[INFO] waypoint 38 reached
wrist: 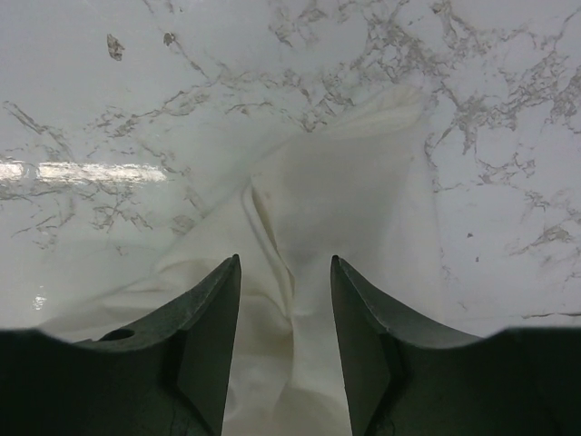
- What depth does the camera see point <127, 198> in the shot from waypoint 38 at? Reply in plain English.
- Roughly 18.9 cm.
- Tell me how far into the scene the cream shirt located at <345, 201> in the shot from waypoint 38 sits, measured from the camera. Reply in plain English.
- About 18.2 cm.
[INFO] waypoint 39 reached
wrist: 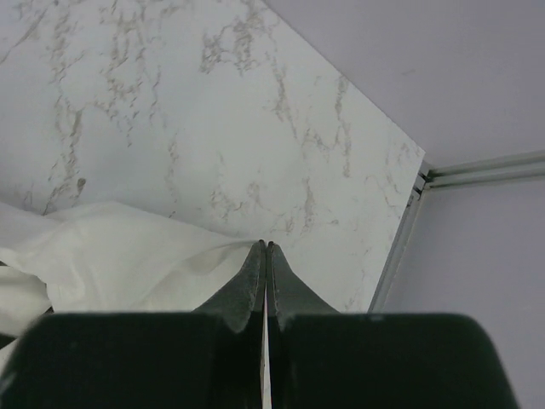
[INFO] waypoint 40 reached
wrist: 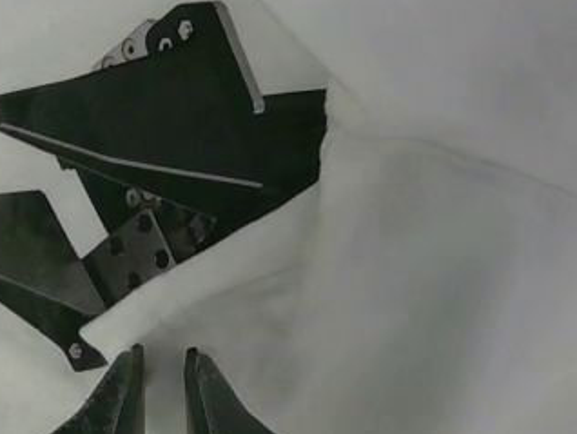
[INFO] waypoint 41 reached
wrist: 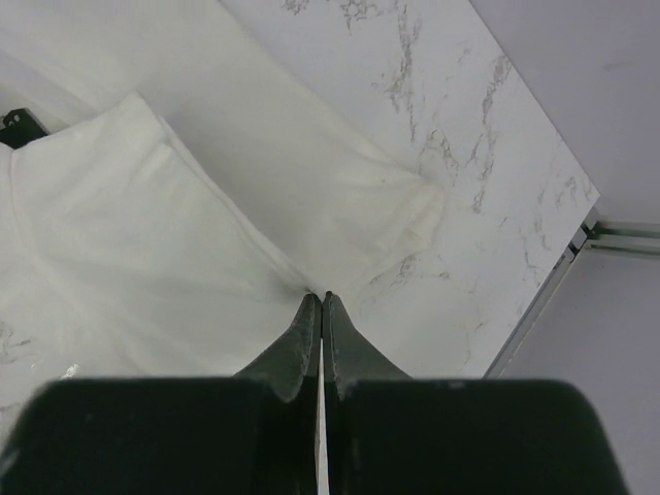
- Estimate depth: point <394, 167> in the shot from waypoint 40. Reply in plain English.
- That's 15.3 cm.
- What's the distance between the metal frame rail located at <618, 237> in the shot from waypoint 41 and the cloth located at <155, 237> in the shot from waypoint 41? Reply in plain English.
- That's roughly 49.4 cm.
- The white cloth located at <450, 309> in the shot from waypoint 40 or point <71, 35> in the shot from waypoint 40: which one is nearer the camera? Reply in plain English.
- Point <71, 35> in the shot from waypoint 40 is the nearer one.
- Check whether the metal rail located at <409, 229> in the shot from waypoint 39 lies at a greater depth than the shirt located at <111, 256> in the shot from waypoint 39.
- yep
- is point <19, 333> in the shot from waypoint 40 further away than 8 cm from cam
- yep
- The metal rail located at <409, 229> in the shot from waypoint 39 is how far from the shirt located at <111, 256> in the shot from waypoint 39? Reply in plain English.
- approx 47.3 cm
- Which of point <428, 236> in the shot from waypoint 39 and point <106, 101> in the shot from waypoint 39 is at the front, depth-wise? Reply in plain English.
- Point <106, 101> in the shot from waypoint 39 is nearer.
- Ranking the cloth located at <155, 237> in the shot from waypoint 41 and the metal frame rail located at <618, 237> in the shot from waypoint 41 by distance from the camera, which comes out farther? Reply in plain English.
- It's the metal frame rail.
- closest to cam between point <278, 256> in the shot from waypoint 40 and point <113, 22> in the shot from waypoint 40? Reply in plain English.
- Pretty sure it's point <113, 22> in the shot from waypoint 40.
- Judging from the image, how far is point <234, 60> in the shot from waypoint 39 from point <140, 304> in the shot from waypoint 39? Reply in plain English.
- About 30.1 cm, straight-line.
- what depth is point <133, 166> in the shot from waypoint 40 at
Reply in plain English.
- It's roughly 14.0 cm from the lens.
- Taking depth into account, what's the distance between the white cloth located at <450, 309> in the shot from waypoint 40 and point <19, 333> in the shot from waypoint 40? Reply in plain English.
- Somewhere around 9.6 cm.
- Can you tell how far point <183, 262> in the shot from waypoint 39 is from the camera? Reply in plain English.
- 33.4 cm from the camera.
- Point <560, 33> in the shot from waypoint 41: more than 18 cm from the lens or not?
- yep
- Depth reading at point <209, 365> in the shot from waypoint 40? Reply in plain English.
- 13.3 cm.
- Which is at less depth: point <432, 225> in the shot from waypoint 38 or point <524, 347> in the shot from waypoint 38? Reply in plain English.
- It looks like point <524, 347> in the shot from waypoint 38 is nearer.
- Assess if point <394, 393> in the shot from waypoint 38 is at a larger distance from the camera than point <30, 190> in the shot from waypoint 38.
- nope
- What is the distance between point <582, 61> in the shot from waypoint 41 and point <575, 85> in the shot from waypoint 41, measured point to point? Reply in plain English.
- 2.6 cm
